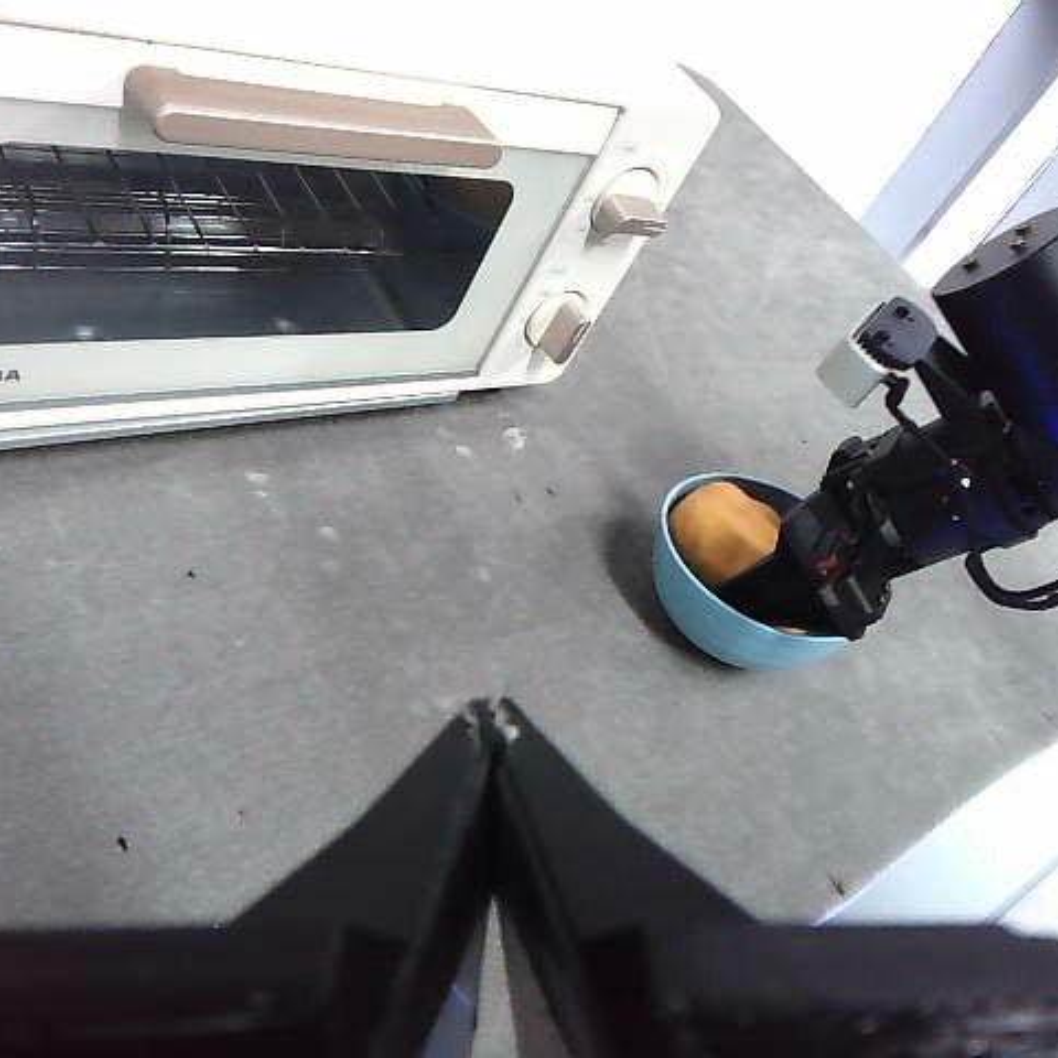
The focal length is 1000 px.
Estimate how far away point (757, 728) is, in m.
0.517
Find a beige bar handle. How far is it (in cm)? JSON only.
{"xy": [188, 109], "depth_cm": 30.8}
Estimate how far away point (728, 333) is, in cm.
77.8
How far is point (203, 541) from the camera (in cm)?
44.8
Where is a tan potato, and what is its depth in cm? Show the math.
Position in the image: (721, 527)
Opposite edges: (681, 556), (760, 503)
Apparent size = √((760 - 681)² + (556 - 503)²) = 95 px
Actual size ≈ 5.0 cm
Depth = focal length × actual size / apparent size = 1000 × 5.0 / 95 = 52.6 cm
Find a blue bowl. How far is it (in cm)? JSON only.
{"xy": [730, 638], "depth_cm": 49.1}
